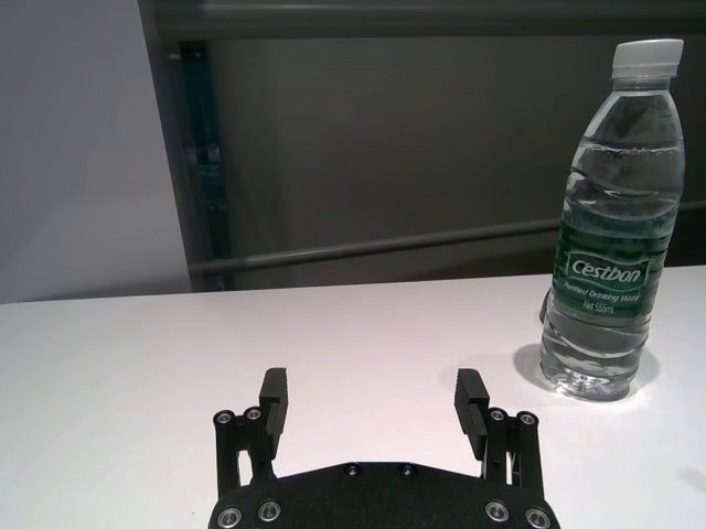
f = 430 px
**Question:** what is distance of the spot at pixel (409, 181) to the camera
Round it. Reply in plain English.
**Answer:** The camera is separated from the spot at pixel (409, 181) by 82 centimetres.

**Question:** Tell me the distance from the camera to the spot at pixel (468, 140). Round it. Reply in plain English.
**Answer:** From the lens, the spot at pixel (468, 140) is about 82 centimetres away.

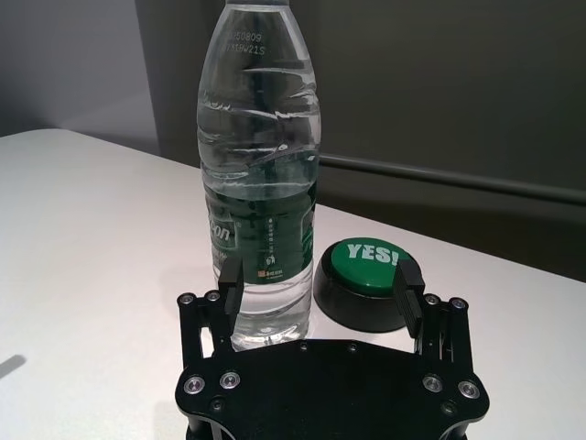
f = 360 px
**Question:** what is distance of the bottle at (261, 174) to the camera
Round it. Reply in plain English.
**Answer:** The camera is separated from the bottle at (261, 174) by 16 centimetres.

**Question:** Tell me the distance from the camera to the spot at pixel (363, 396). Round it. Reply in plain English.
**Answer:** From the lens, the spot at pixel (363, 396) is about 10 centimetres away.

